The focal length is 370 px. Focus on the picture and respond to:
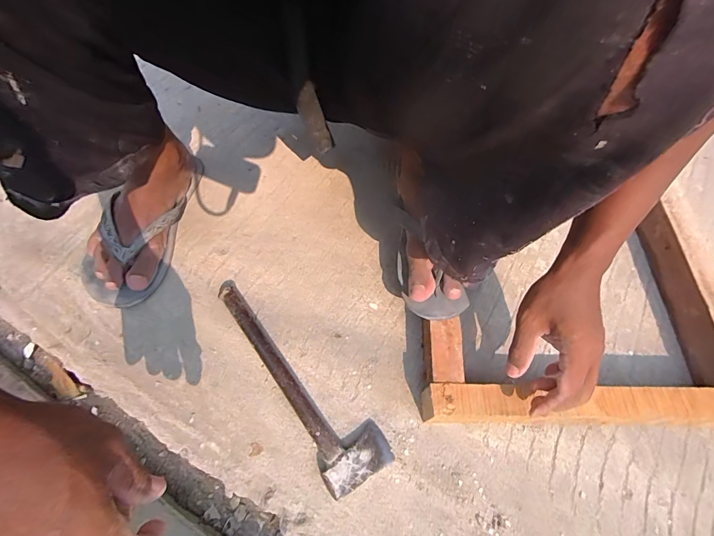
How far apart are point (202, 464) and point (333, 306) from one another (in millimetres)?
231

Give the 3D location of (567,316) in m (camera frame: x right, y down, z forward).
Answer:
(0.188, 0.043, 0.330)

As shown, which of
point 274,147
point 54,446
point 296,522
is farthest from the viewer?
point 274,147

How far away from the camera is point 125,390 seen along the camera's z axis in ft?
1.404

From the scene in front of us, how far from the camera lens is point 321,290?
50.0 cm

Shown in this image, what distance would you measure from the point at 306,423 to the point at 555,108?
0.376 metres

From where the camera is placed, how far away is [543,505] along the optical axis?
1.307ft

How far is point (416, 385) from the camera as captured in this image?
1.465 feet

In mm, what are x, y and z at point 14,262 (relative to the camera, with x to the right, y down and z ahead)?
(-451, -7, 485)

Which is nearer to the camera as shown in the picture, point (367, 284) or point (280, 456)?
point (280, 456)

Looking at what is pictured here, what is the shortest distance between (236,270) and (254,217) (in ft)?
0.297

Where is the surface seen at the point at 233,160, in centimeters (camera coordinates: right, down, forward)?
(-20.0, -17.4, 59.5)

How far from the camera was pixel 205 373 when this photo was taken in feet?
1.444

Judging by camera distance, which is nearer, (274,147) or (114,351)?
(114,351)

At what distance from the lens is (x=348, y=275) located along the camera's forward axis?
514mm

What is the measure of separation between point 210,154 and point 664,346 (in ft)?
2.344

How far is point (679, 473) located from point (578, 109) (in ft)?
1.624

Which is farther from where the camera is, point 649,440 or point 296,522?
point 649,440

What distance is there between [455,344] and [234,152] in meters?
0.458

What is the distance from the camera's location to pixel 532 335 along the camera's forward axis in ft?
1.130

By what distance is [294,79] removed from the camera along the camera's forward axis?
13.89 inches

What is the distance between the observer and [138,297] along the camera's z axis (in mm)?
464

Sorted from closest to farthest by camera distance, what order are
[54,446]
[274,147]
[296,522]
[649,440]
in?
[54,446]
[296,522]
[649,440]
[274,147]
